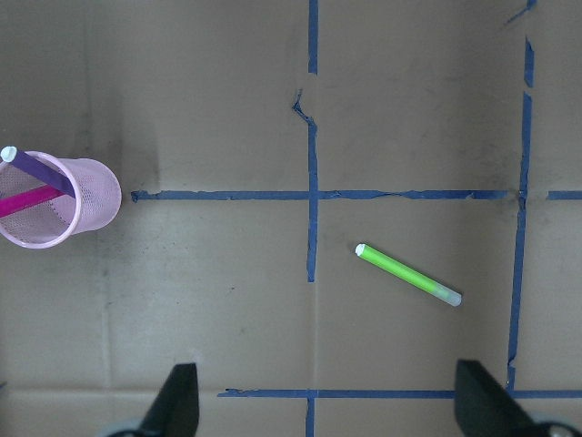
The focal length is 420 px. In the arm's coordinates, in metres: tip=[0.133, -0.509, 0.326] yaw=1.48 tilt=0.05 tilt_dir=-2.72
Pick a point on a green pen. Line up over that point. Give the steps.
Green pen: pixel (366, 252)
Spot straight below the gripper: (310, 254)
Error right in the image ≈ 0.064 m
Error up in the image ≈ 0.003 m
Image right, in the arm's axes = (cos(yaw), sin(yaw)) = (cos(1.48), sin(1.48)) = (0.091, 0.996)
Image up, in the arm's axes = (-sin(yaw), cos(yaw)) = (-0.996, 0.091)
Move = error right × image right + error up × image up = 0.064 × (0.091, 0.996) + 0.003 × (-0.996, 0.091) = (0.003, 0.064) m
New position = tip + move = (0.133, -0.509) + (0.003, 0.064) = (0.136, -0.445) m
Length of the move = √(0.003² + 0.064²) = 0.064 m
Already lined up (within 0.02 m)? 0.064 ≥ 0.02, so no
